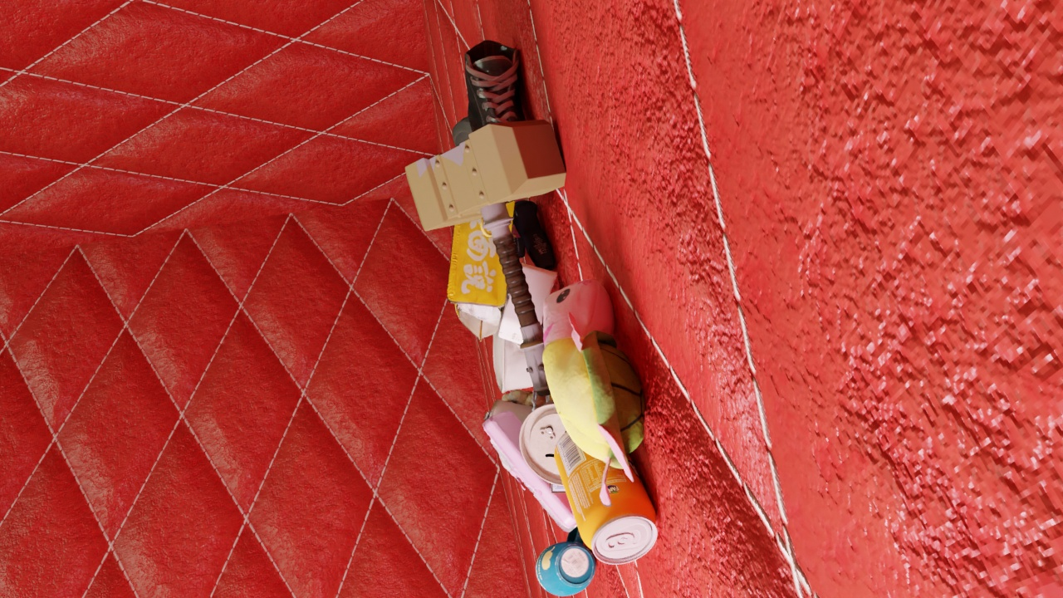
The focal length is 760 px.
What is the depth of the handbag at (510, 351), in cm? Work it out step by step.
Edge pixels: (508, 298), (523, 390)
Real size across the view ≈ 14.9 cm
Size in pixels = √((523 − 508)² + (390 − 298)²) = 93 px
Distance = focal length × real size / size in pixels = 760 × 14.9 / 93 = 121.8 cm
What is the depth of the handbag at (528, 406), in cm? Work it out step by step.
Edge pixels: (529, 390), (503, 467)
Real size across the view ≈ 14.1 cm
Size in pixels = √((529 − 503)² + (467 − 390)²) = 81 px
Distance = focal length × real size / size in pixels = 760 × 14.1 / 81 = 132.3 cm
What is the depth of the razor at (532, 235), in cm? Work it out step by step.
Edge pixels: (524, 200), (542, 268)
Real size across the view ≈ 10.4 cm
Size in pixels = √((542 − 524)² + (268 − 200)²) = 70 px
Distance = focal length × real size / size in pixels = 760 × 10.4 / 70 = 112.9 cm
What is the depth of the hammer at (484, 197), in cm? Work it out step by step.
Edge pixels: (463, 141), (547, 394)
Real size across the view ≈ 33.1 cm
Size in pixels = √((547 − 463)² + (394 − 141)²) = 267 px
Distance = focal length × real size / size in pixels = 760 × 33.1 / 267 = 94.2 cm
